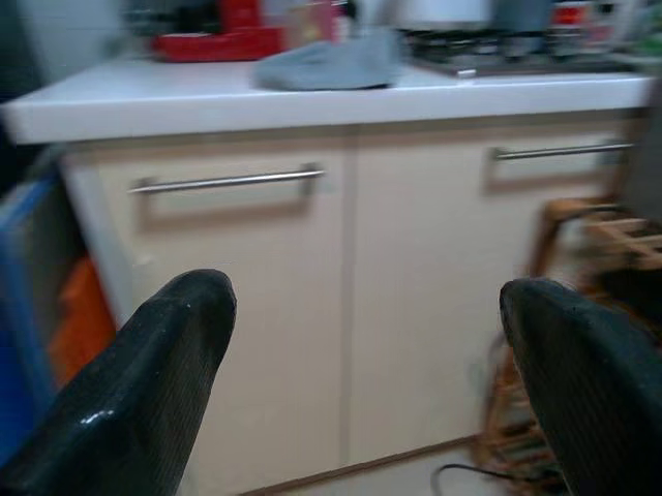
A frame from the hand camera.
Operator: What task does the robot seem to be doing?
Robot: It may be approaching the cabinets to open one, but the photo doesn't make the task certain.
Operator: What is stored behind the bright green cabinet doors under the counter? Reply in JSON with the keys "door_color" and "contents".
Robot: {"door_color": "cream, not bright green", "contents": "not visible, because the doors are closed"}
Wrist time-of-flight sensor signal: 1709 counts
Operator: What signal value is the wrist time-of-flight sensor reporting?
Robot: The wrist time-of-flight sensor reports a signal of 1709 counts.
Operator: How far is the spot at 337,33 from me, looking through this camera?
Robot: about 64 centimeters
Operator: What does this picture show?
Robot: A slightly blurry view of a kitchen counter with cream cabinet doors below it, seen between two dark gripper fingers.
